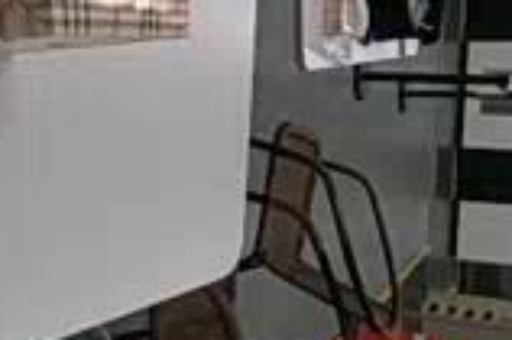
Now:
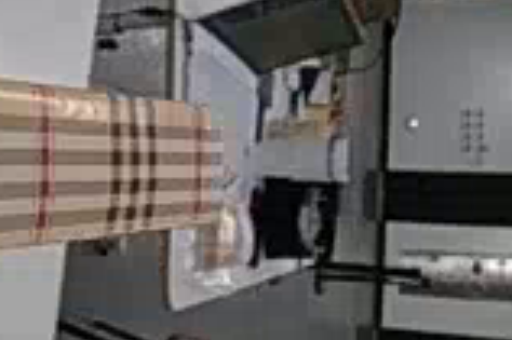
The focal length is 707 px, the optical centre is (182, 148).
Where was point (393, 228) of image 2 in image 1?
[476, 47]
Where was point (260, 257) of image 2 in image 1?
[371, 37]
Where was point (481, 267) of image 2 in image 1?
out of view
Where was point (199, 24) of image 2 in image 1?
out of view
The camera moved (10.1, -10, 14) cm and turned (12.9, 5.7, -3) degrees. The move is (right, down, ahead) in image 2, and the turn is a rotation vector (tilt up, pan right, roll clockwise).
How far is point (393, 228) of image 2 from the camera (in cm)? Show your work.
Same point in image 1: (476, 47)
Lens distortion: small
Without the rotation = (476, 47) rotated by (-12.9, -5.7, 3) degrees = (396, 221)
Shift in y = 221 - 228 = -7 px, too small to triangulate
Depth ≈ 964.4 cm
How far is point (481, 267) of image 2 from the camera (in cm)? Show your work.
Same point in image 1: out of view, so can't triangulate
Depth ≈ 921.9 cm
